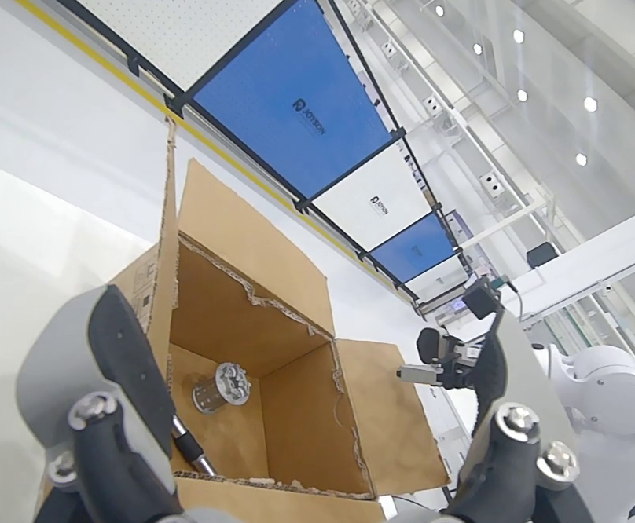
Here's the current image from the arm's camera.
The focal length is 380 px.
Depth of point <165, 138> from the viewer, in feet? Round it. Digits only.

7

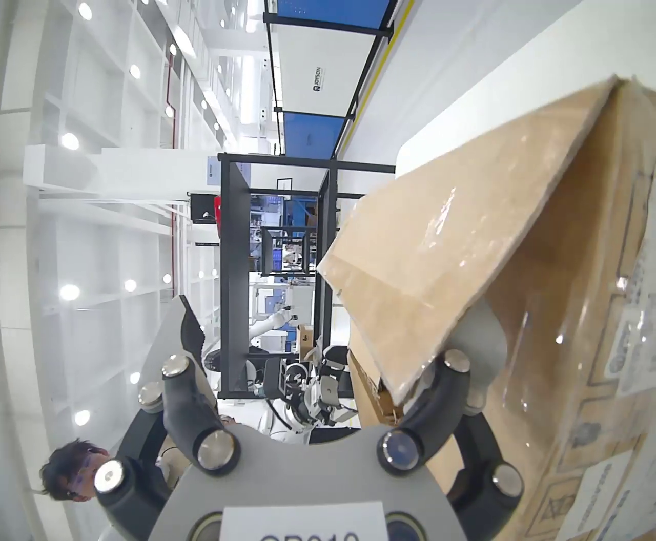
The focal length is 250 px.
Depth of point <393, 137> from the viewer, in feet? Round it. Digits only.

7

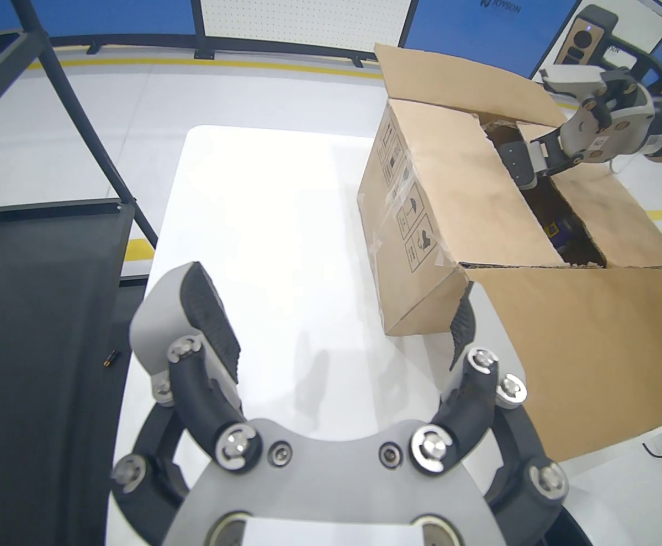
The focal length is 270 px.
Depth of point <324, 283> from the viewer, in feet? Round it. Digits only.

1

